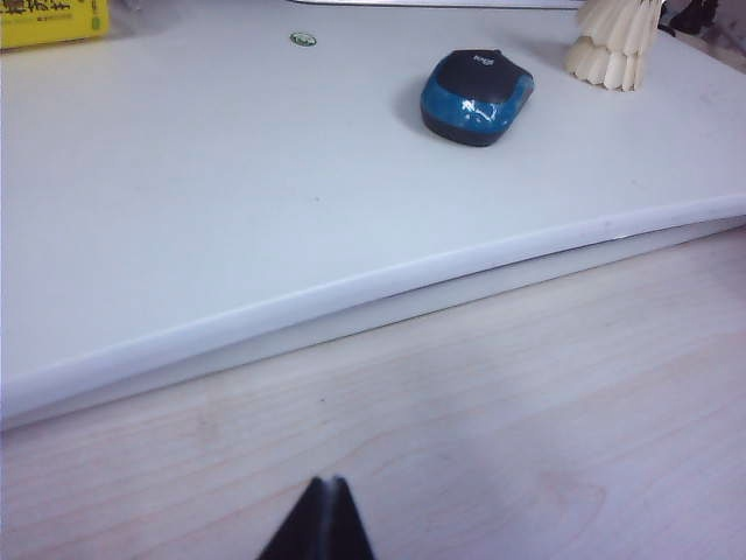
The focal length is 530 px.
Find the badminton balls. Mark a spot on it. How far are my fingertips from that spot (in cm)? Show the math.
Where the fingertips would meet: pixel (331, 493), depth ≈ 9.5 cm
Badminton balls: pixel (616, 43), depth ≈ 37.8 cm
Ahead = object depth - fingertip depth = 37.8 - 9.5 = 28.3 cm
Right of the fingertips ≈ 17.5 cm
Down from the fingertips ≈ -20.7 cm
Straight-line distance = √(ahead² + right² + down²) = √(28.3² + 17.5² + (-20.7)²) = 39.2 cm
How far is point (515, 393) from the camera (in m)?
0.26
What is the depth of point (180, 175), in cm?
24.1
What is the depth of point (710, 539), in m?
0.22
